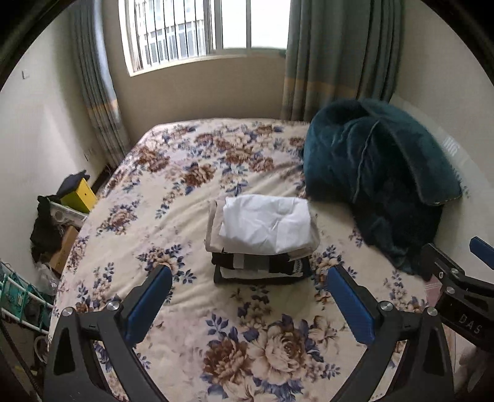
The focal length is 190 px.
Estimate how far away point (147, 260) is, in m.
0.556
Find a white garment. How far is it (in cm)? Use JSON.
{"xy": [261, 225], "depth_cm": 48.2}
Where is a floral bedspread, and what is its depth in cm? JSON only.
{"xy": [232, 342], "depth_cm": 42.2}
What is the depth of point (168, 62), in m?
1.219
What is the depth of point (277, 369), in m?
0.366
